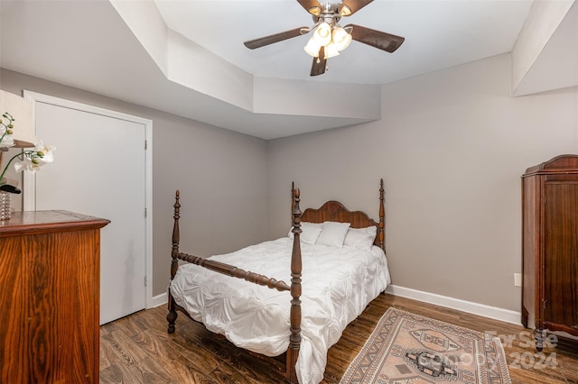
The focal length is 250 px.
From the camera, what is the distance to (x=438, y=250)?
296 centimetres

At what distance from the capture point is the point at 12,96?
1216 mm

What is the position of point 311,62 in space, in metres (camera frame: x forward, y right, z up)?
(2.67, 0.24, 1.40)

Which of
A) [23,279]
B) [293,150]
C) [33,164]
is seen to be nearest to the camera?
[23,279]

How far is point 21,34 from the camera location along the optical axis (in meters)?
1.54

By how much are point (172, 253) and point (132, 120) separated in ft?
5.13

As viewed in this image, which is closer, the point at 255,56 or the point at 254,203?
the point at 255,56

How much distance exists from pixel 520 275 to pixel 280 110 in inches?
123

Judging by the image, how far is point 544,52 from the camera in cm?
175

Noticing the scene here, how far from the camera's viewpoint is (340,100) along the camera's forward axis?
3172mm

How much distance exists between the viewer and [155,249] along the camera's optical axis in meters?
2.96

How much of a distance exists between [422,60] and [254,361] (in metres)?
3.39

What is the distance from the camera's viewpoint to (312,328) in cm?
167

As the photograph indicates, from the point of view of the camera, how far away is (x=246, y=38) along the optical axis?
2264mm

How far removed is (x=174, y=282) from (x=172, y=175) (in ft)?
4.50

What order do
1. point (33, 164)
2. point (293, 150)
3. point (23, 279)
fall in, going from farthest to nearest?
point (293, 150) > point (33, 164) > point (23, 279)

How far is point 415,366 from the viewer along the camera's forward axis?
1.90m

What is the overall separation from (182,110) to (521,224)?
3898 millimetres

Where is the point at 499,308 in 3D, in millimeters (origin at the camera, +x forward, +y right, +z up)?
(2611, 2230, -1237)

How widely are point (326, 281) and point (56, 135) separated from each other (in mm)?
2737

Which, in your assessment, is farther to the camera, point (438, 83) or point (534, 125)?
point (438, 83)

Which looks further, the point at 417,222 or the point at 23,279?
the point at 417,222

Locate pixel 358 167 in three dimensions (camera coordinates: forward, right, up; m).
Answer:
(3.55, 1.01, 0.36)
